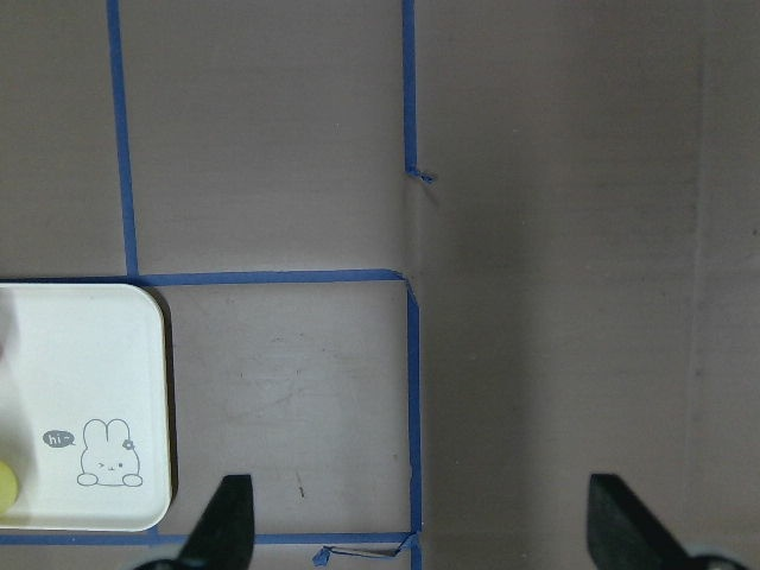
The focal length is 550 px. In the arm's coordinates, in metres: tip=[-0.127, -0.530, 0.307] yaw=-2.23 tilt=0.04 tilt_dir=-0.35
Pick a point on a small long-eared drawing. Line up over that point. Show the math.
Small long-eared drawing: at (109, 456)
Spot straight below the gripper: (405, 327)
Gap right in the image ~ -0.265 m
Gap up in the image ~ -0.112 m
Image right, in the arm's axes = (cos(yaw), sin(yaw)) = (cos(-2.23), sin(-2.23)) = (-0.612, -0.790)
Image up, in the arm's axes = (-sin(yaw), cos(yaw)) = (0.790, -0.612)
Move = gap right * image right + gap up * image up = -0.265 * (-0.612, -0.790) + (-0.112) * (0.790, -0.612) = (0.074, 0.278) m
Goal = tip + move = (-0.127, -0.530) + (0.074, 0.278) = (-0.053, -0.252) m
Length of the move = sqrt(0.074**2 + 0.278**2) = 0.288 m
Lined up already (within 0.02 m)? 0.288 >= 0.02, so no
